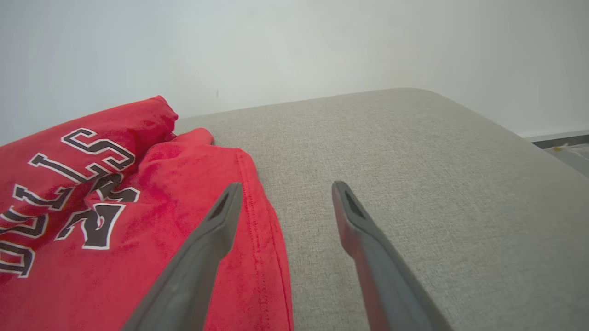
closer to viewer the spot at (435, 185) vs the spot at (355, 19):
The spot at (435, 185).
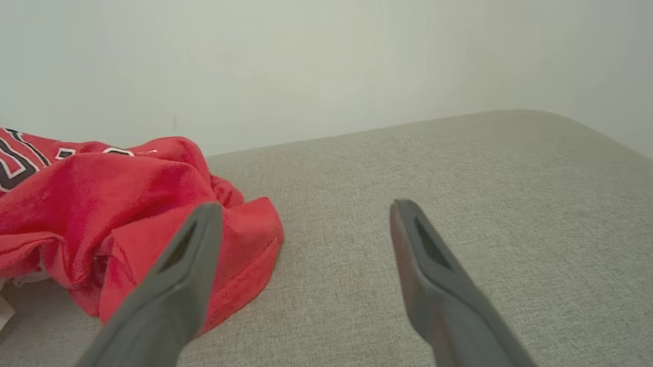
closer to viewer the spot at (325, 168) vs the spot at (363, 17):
The spot at (325, 168).
